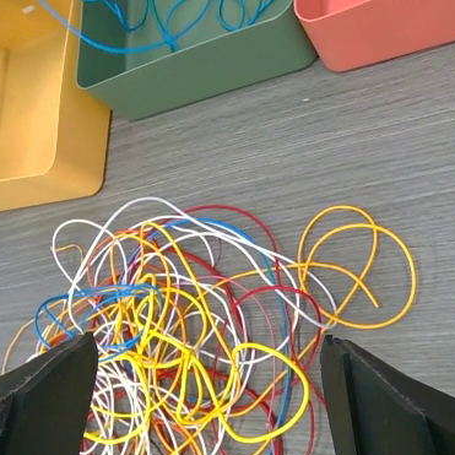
Operator: How far does the arm still need to advance before the fingertips are even with the green tray located at (144, 85)?
(1) 50.3 centimetres
(2) 93.7 centimetres
(3) 27.0 centimetres
(4) 174.5 centimetres
Robot: 3
Operator: How far to go forward till I'm level with the yellow bin located at (17, 134)?
(1) 36.1 centimetres
(2) 19.2 centimetres
Robot: 1
Operator: I need the approach-axis distance from the fingertips to the orange tray located at (353, 33).
(1) 60.9 centimetres
(2) 37.0 centimetres
(3) 22.5 centimetres
(4) 100.1 centimetres
Robot: 3
Operator: lateral delta fingertips to the green tray located at (144, 85)
(1) left: 5.4 centimetres
(2) right: 5.4 centimetres
Robot: 1
Operator: Where is the orange tray located at (353, 33) left-right relative to the gripper fingers, and how far?
(1) right: 8.4 centimetres
(2) left: 8.4 centimetres
Robot: 1
